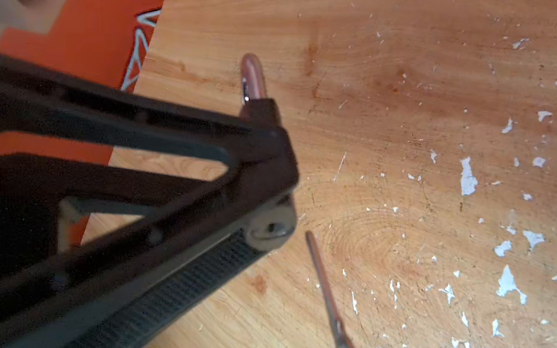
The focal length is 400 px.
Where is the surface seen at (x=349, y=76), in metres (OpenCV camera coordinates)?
(0.053, -0.067, 0.289)

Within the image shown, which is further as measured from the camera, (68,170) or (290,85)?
(290,85)

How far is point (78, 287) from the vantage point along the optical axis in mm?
75

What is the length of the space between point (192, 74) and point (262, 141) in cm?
39.3

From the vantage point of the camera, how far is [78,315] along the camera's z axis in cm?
7.6

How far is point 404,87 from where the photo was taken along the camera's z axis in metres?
0.250

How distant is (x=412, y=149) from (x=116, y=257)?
0.632ft

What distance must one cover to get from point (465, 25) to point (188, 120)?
0.649ft

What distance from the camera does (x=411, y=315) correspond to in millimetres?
218

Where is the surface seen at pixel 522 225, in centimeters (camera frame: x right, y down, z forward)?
(12.0, 2.4, 18.1)

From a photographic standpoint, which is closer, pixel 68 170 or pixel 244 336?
pixel 68 170

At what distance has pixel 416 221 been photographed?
8.90 inches

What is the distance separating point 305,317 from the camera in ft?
0.908

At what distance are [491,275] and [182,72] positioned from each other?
1.304 feet

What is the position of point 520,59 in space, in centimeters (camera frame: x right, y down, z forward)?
(13.1, -5.8, 19.5)

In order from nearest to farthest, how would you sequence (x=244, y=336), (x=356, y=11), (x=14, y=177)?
(x=14, y=177), (x=356, y=11), (x=244, y=336)

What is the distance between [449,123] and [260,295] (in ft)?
0.597

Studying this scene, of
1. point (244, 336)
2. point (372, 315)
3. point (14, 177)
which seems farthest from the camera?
point (244, 336)

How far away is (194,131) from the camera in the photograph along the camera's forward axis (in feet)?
0.313

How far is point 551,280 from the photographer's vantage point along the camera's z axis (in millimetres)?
167

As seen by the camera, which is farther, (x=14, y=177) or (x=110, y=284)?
(x=14, y=177)

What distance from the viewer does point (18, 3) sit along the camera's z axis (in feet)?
0.452

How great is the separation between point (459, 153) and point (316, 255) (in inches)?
4.40
